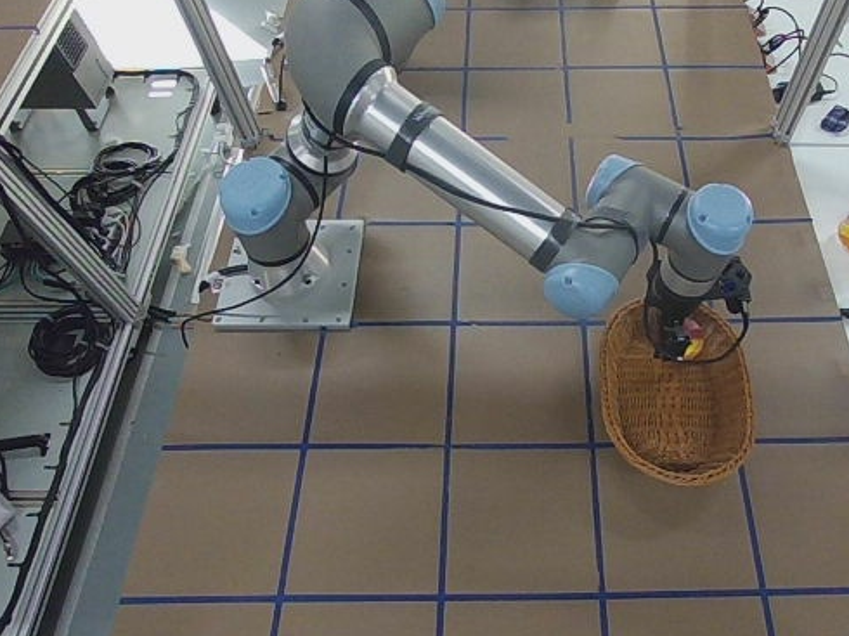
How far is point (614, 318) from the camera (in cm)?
109.5
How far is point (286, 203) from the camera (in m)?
1.04
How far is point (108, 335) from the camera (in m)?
1.92
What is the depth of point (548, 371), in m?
1.13
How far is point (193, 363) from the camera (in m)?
1.14
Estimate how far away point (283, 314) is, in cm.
117.7
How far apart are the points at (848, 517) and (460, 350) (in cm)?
68.7
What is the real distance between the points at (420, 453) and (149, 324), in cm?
146.7
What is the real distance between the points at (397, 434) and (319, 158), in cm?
47.5
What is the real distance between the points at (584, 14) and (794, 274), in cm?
89.8
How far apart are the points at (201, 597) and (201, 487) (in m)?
0.17
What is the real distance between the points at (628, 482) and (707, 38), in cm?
116.9
